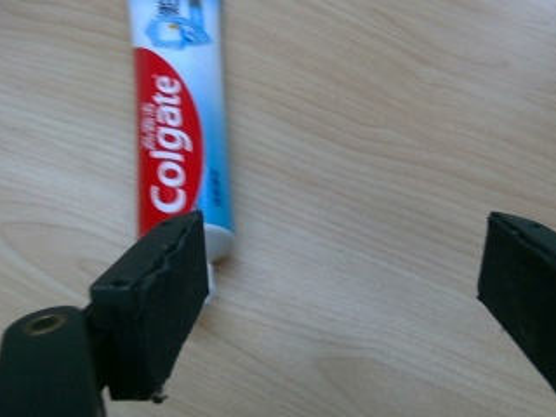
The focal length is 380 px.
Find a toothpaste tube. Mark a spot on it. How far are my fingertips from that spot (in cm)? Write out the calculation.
Where the fingertips would meet: pixel (340, 230), depth ≈ 11.2 cm
Toothpaste tube: pixel (176, 25), depth ≈ 19.3 cm
Ahead = object depth - fingertip depth = 19.3 - 11.2 = 8.1 cm
Right of the fingertips ≈ -7.8 cm
Down from the fingertips ≈ -10.0 cm
Total distance = √(ahead² + right² + down²) = √(8.1² + (-7.8)² + (-10.0)²) = 15.0 cm
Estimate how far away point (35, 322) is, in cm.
6.2
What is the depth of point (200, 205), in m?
0.142
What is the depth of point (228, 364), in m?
0.154
